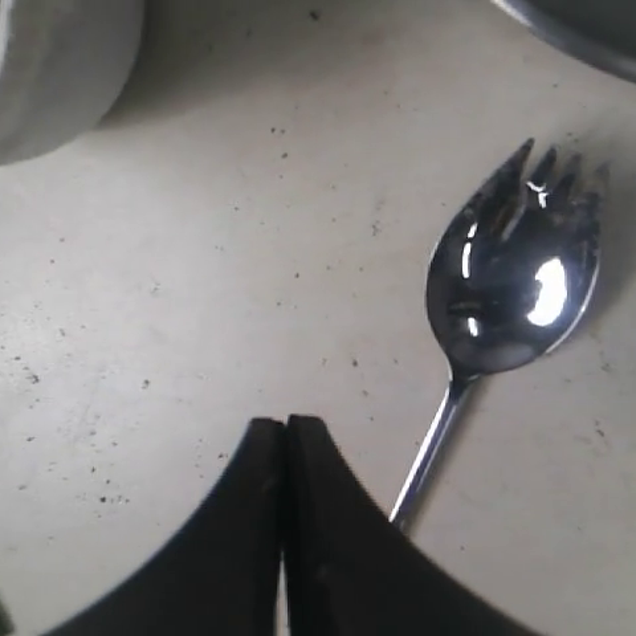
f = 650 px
To line up with the spoon, the gripper must shift right.
To be level with the spoon, the gripper must still advance 4.8 centimeters.
